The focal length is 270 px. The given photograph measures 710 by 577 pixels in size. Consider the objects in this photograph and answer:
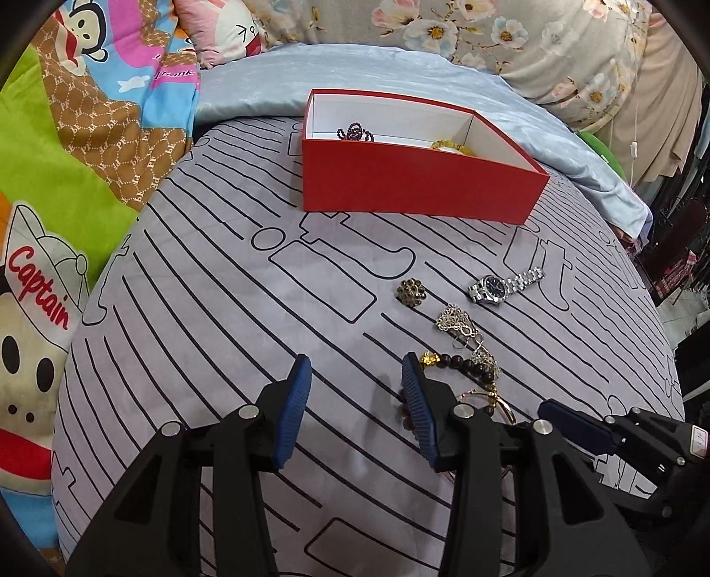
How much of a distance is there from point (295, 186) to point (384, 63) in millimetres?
741

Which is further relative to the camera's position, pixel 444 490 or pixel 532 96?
pixel 532 96

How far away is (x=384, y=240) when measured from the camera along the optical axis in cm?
20.6

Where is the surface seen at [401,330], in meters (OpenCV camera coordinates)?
(0.028, 0.026, 0.164)

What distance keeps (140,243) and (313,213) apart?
15.6cm

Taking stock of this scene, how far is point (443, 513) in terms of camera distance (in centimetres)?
10.1

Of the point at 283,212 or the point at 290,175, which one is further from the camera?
the point at 290,175

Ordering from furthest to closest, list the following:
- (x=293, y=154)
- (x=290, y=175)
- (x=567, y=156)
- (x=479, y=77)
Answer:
(x=479, y=77)
(x=567, y=156)
(x=293, y=154)
(x=290, y=175)

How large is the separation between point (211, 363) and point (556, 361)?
0.235 meters

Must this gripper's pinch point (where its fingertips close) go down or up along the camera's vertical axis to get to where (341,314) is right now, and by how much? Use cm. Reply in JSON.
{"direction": "up", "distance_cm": 1.9}

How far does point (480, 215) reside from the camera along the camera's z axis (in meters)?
0.234

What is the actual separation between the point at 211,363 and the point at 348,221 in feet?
0.480

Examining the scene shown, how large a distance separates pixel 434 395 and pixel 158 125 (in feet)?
1.519

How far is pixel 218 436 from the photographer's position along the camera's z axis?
63 millimetres

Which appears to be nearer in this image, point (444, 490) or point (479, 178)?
point (444, 490)

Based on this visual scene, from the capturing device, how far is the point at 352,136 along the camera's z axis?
0.966ft

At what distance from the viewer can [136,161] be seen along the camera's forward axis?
265 mm

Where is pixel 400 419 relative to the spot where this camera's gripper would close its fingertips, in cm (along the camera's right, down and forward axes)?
(2.5, 3.5, 0.3)

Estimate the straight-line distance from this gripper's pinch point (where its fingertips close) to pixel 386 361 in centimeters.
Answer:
2.9

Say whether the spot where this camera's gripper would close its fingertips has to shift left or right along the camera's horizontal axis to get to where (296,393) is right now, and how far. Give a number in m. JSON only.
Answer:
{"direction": "left", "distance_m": 0.021}

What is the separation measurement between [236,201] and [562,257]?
327mm

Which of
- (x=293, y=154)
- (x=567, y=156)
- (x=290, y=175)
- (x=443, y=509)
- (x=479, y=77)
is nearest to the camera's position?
(x=443, y=509)

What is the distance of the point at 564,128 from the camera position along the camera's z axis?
69.8 cm

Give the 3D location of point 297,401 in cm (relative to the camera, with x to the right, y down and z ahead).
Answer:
(-2.2, 4.2, 9.5)

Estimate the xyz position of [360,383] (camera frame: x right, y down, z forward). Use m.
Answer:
(0.003, 0.052, 0.143)

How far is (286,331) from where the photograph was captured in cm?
15.5

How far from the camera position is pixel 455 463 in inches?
2.44
